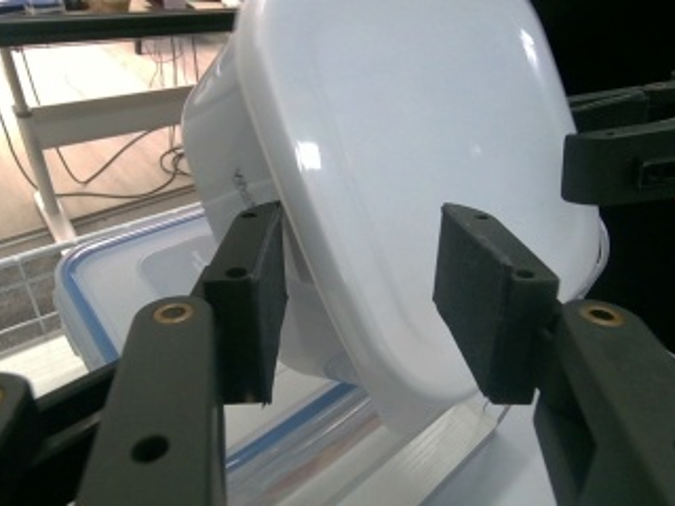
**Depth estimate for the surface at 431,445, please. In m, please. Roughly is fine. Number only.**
0.42

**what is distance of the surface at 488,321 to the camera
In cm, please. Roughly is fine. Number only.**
9

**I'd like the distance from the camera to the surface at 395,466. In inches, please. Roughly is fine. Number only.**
16

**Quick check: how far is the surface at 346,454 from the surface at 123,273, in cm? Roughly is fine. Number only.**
12

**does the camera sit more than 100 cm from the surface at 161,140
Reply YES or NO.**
YES

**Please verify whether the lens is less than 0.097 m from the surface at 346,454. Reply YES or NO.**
NO

